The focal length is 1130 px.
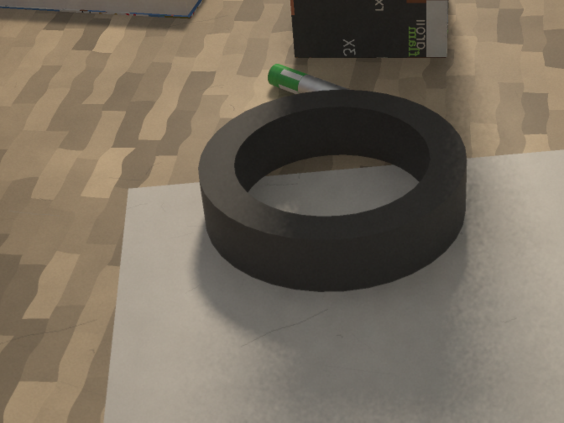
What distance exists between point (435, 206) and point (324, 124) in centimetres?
8.3

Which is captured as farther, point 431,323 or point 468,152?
point 468,152

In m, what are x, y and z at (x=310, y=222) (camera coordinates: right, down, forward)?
(0.010, 0.004, 0.407)

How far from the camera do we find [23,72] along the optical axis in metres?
0.566

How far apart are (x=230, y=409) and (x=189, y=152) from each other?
15.8 centimetres

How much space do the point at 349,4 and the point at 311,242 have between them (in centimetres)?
17.5

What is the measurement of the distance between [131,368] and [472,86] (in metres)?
0.223

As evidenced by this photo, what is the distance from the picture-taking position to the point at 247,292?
1.364 feet

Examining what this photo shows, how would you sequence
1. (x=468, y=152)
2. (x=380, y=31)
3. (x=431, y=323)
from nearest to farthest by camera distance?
(x=431, y=323) < (x=468, y=152) < (x=380, y=31)

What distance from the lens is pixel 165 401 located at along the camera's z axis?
1.227ft

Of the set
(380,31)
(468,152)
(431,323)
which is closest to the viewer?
(431,323)

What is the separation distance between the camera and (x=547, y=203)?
44.6 centimetres

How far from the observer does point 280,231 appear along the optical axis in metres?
0.404

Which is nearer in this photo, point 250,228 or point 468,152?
point 250,228

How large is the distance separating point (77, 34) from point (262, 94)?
0.123 m

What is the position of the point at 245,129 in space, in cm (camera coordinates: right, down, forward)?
(-1.5, -3.3, 46.1)

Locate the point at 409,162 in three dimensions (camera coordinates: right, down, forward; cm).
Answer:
(5.2, -2.0, 46.6)

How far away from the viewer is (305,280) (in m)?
0.411

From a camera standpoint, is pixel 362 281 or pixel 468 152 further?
pixel 468 152

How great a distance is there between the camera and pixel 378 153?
477 mm

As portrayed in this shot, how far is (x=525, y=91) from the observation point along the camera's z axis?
515 mm

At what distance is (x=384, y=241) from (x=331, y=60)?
173 millimetres

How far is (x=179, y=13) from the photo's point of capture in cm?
60.2
